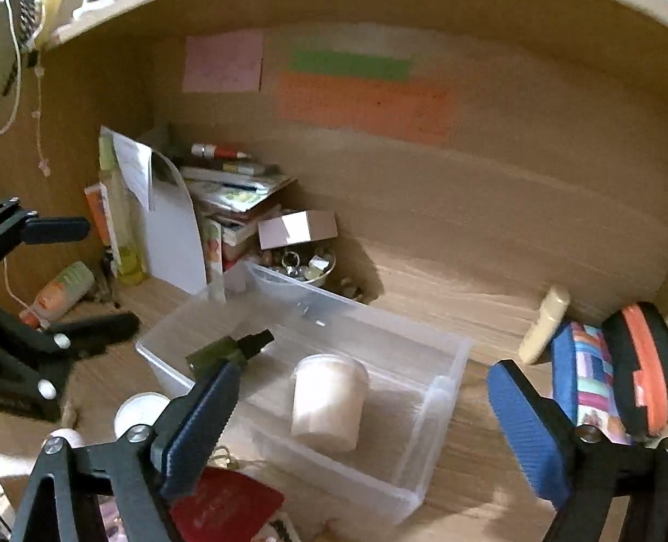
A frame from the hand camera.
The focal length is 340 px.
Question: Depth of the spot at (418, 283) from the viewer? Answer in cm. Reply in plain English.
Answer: Looking through the camera, the spot at (418, 283) is about 42.1 cm away.

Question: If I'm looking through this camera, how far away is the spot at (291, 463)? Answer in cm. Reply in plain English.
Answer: The spot at (291, 463) appears at a camera distance of 22.5 cm.

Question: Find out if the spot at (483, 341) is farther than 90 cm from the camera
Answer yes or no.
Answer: No

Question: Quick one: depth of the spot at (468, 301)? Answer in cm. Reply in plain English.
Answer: The spot at (468, 301) appears at a camera distance of 40.2 cm.

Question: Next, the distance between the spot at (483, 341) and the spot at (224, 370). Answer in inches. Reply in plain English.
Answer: The segment joining the spot at (483, 341) and the spot at (224, 370) has a length of 14.5 in.

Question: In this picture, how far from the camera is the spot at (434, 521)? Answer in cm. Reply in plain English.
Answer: The spot at (434, 521) has a depth from the camera of 20.7 cm.

